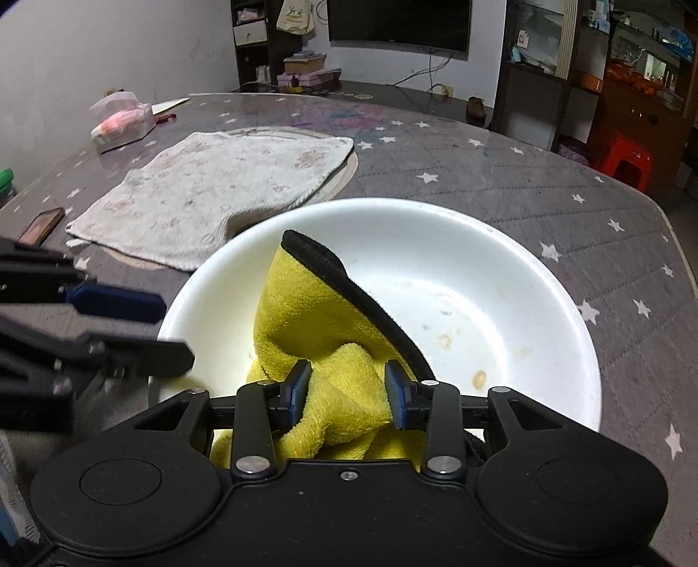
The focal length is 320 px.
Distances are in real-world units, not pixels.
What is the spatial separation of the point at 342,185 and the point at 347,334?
21.3 cm

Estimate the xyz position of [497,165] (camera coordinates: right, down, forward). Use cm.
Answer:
(18.6, -15.6, 36.1)

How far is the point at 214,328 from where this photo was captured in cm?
17.1

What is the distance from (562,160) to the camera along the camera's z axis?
0.399m

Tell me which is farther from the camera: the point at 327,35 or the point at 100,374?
the point at 327,35

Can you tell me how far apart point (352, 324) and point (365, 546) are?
0.109m

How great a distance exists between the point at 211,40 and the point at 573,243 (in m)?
2.677

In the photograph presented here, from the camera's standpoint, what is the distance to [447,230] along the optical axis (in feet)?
0.682

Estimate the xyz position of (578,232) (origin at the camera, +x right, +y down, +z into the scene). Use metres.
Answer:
(0.235, -0.059, 0.271)

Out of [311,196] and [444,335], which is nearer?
[444,335]

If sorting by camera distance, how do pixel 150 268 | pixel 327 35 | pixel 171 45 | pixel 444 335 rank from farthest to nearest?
pixel 327 35 > pixel 171 45 > pixel 150 268 > pixel 444 335

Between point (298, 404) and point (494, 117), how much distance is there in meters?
1.961

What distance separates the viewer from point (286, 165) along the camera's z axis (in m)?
0.357

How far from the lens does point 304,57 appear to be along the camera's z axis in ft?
6.497

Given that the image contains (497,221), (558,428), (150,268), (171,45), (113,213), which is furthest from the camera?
(171,45)

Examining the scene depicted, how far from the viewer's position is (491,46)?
4.910ft

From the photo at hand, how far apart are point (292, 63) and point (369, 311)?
99.83 inches

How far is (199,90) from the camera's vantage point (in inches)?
76.00

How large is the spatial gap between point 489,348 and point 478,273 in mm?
50

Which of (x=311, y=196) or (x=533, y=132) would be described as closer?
(x=311, y=196)

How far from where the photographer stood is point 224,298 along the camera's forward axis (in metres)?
0.181

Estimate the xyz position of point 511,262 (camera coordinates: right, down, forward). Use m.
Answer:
(0.101, -0.017, 0.184)

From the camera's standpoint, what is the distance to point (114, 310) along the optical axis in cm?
13.9
